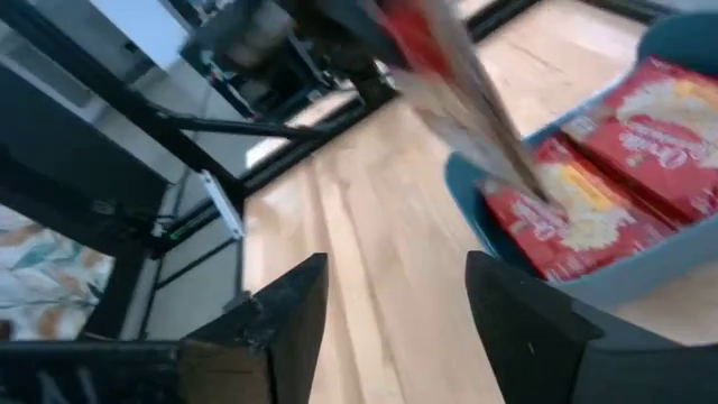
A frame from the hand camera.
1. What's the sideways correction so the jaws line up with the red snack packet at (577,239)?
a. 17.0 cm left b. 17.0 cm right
b
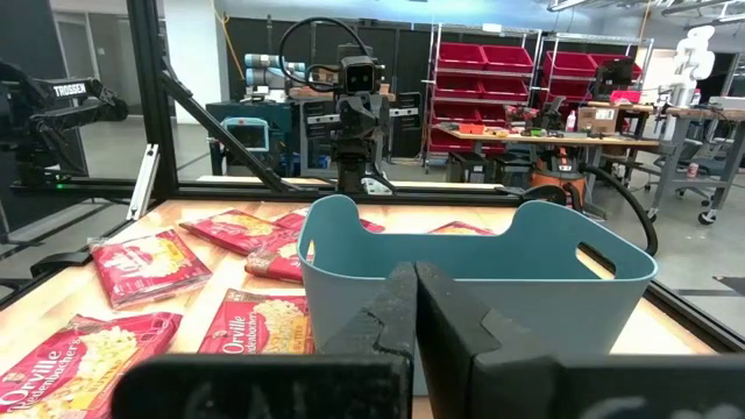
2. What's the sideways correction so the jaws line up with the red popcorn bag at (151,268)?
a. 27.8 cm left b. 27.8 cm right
a
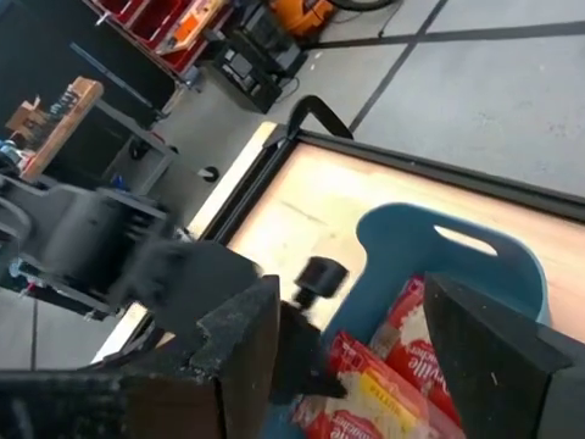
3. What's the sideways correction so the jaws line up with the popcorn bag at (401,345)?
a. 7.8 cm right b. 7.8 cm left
a
